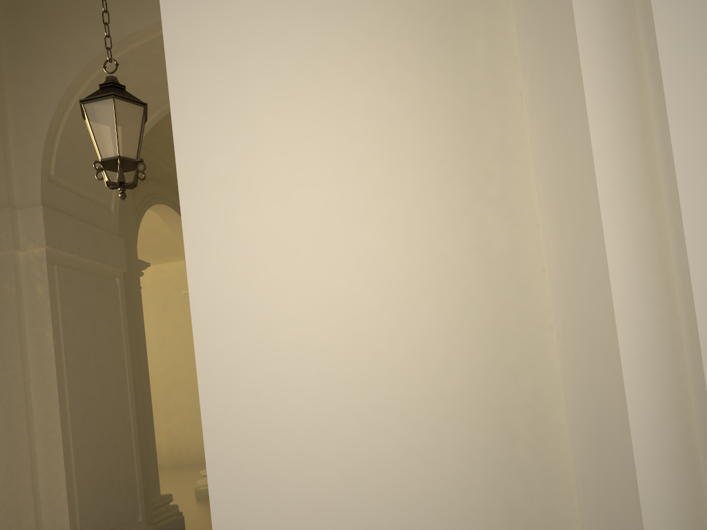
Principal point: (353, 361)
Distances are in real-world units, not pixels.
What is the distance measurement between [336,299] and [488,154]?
0.31m

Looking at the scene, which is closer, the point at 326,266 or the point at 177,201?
the point at 326,266

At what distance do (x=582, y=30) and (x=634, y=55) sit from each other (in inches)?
1.9

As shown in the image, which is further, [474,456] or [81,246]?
[81,246]

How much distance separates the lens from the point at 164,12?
100 centimetres

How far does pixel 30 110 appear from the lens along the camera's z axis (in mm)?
6207

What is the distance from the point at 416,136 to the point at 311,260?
0.25m

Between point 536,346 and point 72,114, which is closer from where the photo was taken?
point 536,346

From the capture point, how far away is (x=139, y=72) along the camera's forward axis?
659 cm

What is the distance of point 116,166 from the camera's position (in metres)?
4.29

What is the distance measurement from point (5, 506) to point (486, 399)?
21.1ft

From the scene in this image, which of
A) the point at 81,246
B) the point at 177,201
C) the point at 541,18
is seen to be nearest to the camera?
the point at 541,18

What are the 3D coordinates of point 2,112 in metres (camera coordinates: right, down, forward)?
(-3.59, -2.55, 6.19)

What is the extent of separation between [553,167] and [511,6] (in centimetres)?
34

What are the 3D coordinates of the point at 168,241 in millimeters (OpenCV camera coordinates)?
(-5373, -3467, 17526)

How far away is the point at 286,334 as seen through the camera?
0.94 m

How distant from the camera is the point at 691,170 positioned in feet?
1.54

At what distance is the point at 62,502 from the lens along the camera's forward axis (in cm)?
601

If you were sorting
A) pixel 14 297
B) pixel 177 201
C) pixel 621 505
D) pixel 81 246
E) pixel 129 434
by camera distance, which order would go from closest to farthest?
pixel 621 505 → pixel 14 297 → pixel 81 246 → pixel 129 434 → pixel 177 201

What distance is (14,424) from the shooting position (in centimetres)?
602

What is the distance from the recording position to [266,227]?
0.95 meters

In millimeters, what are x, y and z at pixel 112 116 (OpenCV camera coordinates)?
(-1636, -1663, 4111)

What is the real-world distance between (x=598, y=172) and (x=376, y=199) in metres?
0.45
